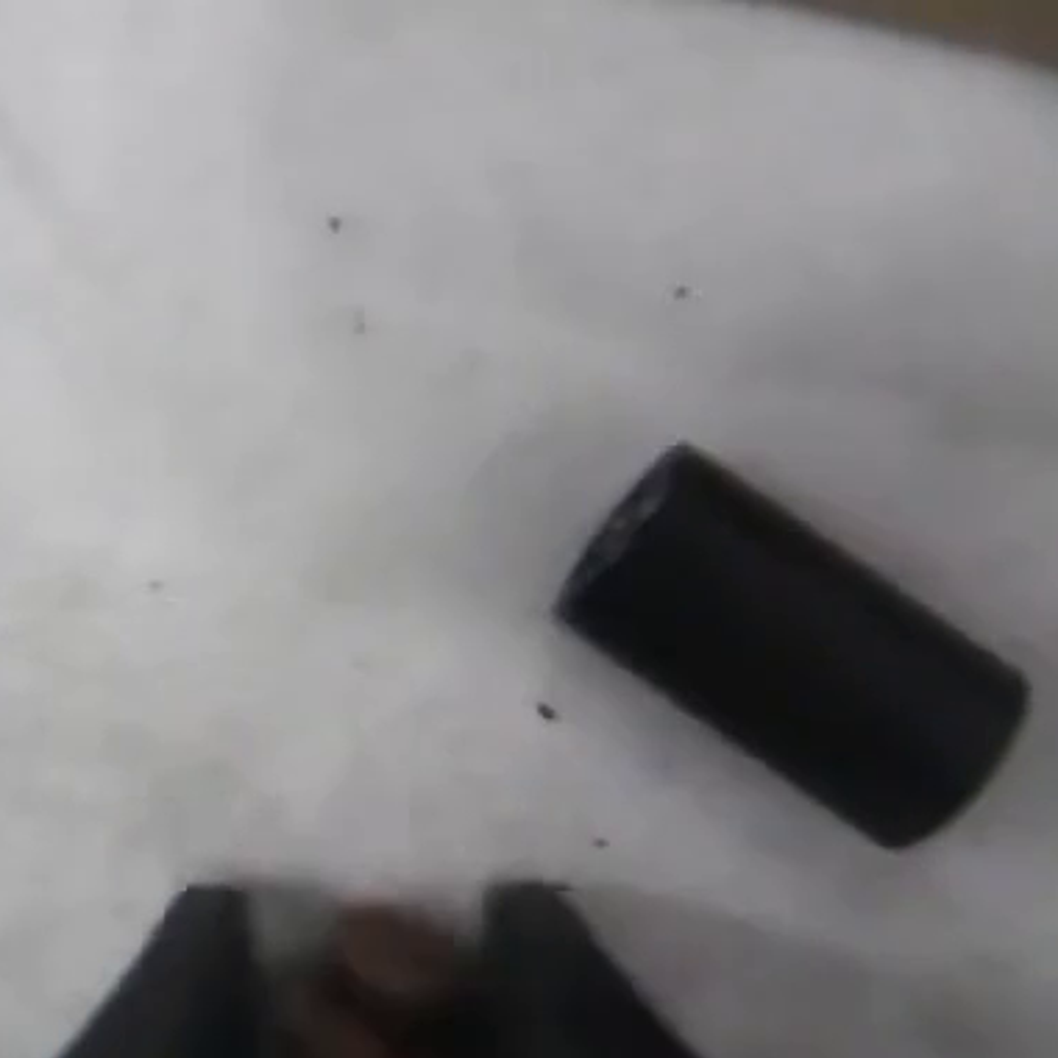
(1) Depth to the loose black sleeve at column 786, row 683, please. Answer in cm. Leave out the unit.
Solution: 10.6
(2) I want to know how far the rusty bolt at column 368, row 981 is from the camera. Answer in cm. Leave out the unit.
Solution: 11.3
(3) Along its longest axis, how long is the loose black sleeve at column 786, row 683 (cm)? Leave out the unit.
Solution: 3.6
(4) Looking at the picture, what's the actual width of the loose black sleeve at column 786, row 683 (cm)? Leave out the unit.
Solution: 1.8
